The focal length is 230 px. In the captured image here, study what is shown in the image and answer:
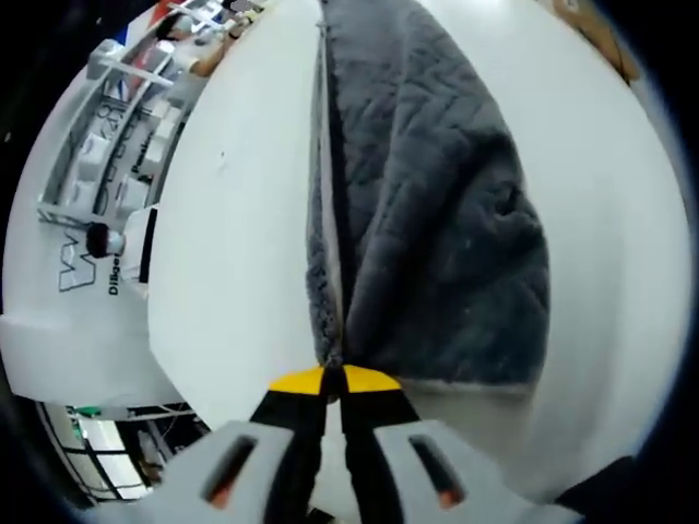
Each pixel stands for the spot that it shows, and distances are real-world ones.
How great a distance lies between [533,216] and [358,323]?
110 millimetres

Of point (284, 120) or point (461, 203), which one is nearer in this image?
point (461, 203)

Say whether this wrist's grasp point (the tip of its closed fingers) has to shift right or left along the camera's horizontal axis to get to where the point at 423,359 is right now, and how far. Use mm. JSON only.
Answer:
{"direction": "right", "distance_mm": 45}

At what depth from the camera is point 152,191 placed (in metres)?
1.289

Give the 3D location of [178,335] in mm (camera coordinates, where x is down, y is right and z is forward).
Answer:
(151, -339, 362)

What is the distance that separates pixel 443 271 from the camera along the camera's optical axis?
110 mm

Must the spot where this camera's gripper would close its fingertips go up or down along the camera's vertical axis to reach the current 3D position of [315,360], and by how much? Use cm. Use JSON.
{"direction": "down", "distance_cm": 2.8}

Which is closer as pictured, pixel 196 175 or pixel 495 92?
pixel 495 92

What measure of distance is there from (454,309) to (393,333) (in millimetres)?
37

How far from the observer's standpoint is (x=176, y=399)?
152.1cm

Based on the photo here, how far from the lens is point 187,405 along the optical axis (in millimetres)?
1520

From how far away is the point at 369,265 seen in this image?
0.121m

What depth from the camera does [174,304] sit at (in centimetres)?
38.6

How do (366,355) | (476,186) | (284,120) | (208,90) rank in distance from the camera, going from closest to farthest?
(476,186) → (366,355) → (284,120) → (208,90)

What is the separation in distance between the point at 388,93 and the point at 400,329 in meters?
0.173

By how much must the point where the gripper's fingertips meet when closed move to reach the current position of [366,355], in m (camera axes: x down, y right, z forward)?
(0.005, 0.016, 0.004)

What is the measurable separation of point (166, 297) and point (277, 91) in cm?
50.9

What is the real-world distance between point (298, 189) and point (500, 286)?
0.181 meters

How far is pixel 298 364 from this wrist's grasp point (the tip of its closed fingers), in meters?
0.075

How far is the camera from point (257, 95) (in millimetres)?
310

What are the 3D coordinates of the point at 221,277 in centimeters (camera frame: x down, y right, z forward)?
(2.0, -15.9, 26.6)

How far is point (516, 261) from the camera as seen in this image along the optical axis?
9.0 cm

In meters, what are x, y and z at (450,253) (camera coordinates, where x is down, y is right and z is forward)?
(-0.004, 0.054, 0.108)

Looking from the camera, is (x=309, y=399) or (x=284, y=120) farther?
(x=284, y=120)

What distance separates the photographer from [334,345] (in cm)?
12.0

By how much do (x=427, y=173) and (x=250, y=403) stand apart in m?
0.279

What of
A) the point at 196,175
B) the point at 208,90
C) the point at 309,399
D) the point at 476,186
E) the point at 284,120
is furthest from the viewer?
the point at 208,90
